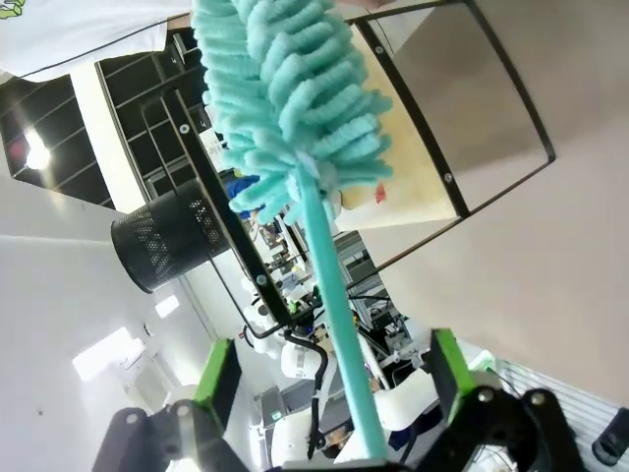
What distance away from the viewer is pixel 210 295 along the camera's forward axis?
5.965m

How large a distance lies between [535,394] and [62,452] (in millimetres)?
2175

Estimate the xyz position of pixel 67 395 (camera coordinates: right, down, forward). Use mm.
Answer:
(-1527, 941, 1653)

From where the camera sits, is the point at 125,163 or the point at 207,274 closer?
the point at 125,163

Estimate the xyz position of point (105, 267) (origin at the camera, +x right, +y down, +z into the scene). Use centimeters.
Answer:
(-209.8, 25.2, 311.1)

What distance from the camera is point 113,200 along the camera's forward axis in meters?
5.100

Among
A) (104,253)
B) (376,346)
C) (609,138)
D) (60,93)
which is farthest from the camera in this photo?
(60,93)

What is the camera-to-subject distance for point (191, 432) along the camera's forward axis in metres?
0.084

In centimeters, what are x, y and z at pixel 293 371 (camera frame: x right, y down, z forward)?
(-7.1, 41.4, 109.1)

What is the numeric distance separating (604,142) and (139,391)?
3183 mm

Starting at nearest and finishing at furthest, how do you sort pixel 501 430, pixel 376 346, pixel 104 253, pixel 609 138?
pixel 501 430
pixel 609 138
pixel 376 346
pixel 104 253

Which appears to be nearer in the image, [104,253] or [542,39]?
[542,39]

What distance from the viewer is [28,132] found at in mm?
4478

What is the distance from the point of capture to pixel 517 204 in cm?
41.9

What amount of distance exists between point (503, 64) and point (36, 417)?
7.369 ft

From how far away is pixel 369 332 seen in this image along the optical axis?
2513 mm

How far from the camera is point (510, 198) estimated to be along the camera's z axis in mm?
425

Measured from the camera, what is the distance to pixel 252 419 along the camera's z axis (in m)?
4.768

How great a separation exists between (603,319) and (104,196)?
611.9 centimetres

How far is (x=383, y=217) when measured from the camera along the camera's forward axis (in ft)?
1.462

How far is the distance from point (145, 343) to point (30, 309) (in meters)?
1.611

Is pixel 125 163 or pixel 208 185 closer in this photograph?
pixel 208 185

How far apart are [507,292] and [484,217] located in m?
0.137
